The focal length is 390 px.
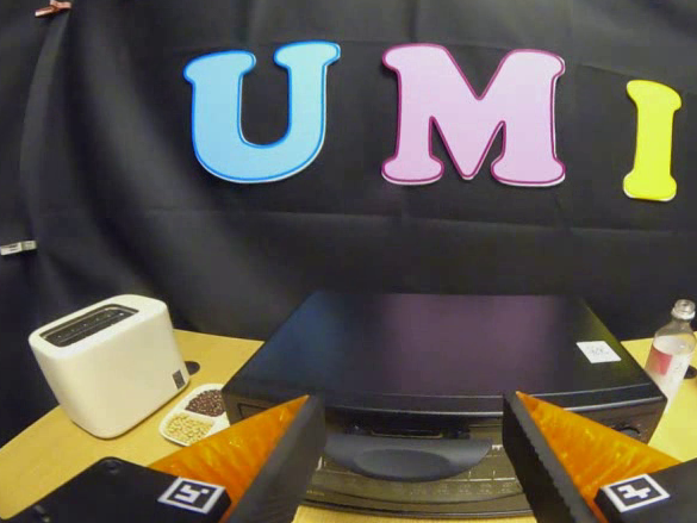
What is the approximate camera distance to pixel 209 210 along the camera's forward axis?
0.768 metres

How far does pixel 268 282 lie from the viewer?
0.790m

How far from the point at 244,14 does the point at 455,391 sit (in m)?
0.866

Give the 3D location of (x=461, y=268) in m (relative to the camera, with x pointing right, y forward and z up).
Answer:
(0.222, 0.748, -0.017)

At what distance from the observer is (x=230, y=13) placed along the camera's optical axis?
65.5cm

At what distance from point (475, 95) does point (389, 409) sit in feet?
2.224

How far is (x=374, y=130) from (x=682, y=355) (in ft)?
2.199

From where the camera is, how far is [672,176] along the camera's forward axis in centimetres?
64.7

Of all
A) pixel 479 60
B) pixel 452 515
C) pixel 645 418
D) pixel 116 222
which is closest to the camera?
pixel 645 418

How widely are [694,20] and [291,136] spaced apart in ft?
3.718

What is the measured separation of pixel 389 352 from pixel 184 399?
1.203 feet

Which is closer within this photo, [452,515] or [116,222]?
[452,515]

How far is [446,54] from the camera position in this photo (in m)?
0.648

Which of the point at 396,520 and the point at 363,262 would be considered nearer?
the point at 396,520

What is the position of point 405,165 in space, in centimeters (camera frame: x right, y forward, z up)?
(10.5, 71.4, 21.0)

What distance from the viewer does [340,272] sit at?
772mm

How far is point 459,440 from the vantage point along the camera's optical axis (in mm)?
229

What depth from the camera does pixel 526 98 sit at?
65.3 cm

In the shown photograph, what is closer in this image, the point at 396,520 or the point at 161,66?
the point at 396,520

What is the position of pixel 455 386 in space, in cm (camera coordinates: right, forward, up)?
(7.3, 25.9, -10.4)

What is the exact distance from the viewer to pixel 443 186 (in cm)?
71.4

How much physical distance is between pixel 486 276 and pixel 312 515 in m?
0.598

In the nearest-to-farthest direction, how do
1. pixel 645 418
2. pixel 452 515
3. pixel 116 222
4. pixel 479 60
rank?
pixel 645 418
pixel 452 515
pixel 479 60
pixel 116 222
